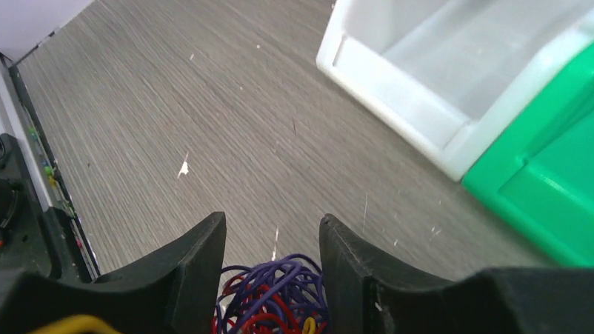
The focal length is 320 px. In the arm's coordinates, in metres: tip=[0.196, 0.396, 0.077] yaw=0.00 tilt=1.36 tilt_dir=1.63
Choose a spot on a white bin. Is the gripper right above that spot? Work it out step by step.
White bin: at (445, 63)
Where the gripper would land: (301, 253)
Error right in the picture: about 0.110 m
Error up in the picture: about 0.122 m
Picture right, in the arm's axes = (cos(yaw), sin(yaw)) = (cos(0.00), sin(0.00)) = (1.000, 0.000)
Picture up, in the arm's axes = (-sin(yaw), cos(yaw)) = (0.000, 1.000)
Move = error right * picture right + error up * picture up = 0.110 * (1.000, 0.000) + 0.122 * (0.000, 1.000) = (0.110, 0.122) m
New position = tip + move = (0.196, 0.396) + (0.110, 0.122) = (0.306, 0.518) m
Distance to move = sqrt(0.110^2 + 0.122^2) = 0.164 m
Lined up (within 0.02 m)? 0.164 >= 0.02, so no
